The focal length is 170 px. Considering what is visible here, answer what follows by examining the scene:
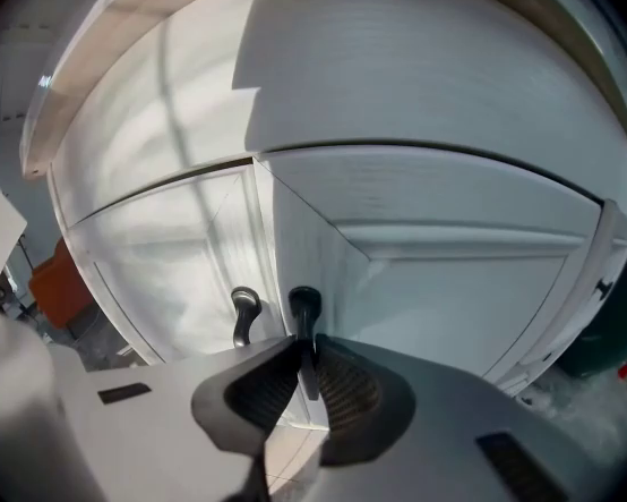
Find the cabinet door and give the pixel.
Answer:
(457,288)

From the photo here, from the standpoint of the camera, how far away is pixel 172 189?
66 millimetres

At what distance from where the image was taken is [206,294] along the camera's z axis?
0.097m

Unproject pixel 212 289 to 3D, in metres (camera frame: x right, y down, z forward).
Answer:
(-0.062, 0.024, 0.094)

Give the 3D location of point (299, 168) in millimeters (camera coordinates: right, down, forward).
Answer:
(-5, -31, 59)

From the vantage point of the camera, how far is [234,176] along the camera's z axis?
0.204 feet

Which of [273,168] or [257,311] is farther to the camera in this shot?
[257,311]

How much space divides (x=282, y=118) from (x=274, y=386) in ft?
0.390

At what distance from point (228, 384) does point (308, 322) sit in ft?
0.177

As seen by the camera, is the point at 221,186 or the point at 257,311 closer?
the point at 221,186

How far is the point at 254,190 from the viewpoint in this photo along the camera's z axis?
0.065 metres

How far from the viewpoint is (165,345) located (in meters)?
0.155

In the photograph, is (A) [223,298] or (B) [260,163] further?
(A) [223,298]

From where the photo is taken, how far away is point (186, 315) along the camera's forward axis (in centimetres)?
11.4

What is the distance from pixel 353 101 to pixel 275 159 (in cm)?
3.7

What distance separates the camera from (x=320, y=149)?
0.182 feet

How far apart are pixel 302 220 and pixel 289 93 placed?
0.158 feet

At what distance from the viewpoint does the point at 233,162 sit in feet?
0.197
